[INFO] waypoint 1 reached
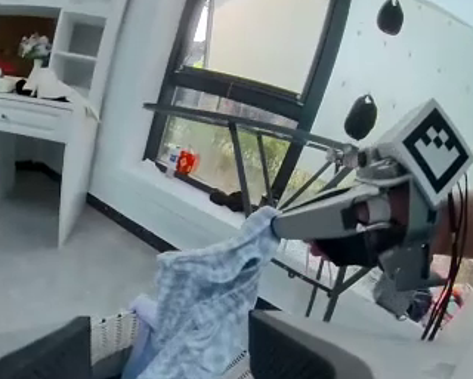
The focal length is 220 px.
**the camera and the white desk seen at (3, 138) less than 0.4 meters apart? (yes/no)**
No

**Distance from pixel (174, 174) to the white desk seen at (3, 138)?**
Approx. 1.20 meters

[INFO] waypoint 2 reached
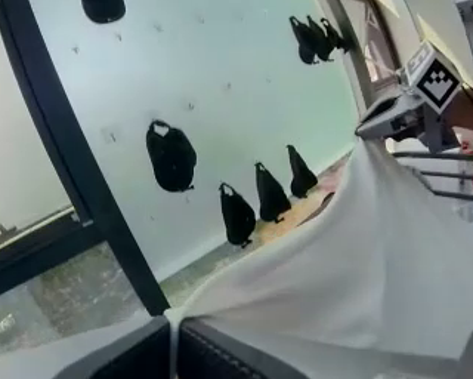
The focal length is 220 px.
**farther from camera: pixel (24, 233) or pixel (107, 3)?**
Pixel (107, 3)

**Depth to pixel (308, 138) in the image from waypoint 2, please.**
Approx. 1.17 meters

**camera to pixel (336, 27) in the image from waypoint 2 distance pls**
Approx. 1.30 meters

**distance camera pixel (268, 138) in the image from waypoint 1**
Approx. 1.40 meters

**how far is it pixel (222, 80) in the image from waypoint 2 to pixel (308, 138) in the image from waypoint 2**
Approx. 0.54 meters

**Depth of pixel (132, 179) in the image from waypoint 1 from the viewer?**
Approx. 1.30 meters

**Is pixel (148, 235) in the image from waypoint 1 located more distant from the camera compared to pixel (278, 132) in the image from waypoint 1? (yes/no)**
Yes

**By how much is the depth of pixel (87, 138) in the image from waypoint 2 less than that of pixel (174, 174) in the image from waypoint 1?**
0.93 meters

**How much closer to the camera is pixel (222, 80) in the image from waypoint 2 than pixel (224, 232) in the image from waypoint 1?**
0.32 meters

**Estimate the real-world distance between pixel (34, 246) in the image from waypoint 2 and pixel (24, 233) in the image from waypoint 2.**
Approx. 0.05 meters

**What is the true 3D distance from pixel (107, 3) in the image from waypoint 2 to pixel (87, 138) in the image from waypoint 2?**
Approx. 0.51 meters

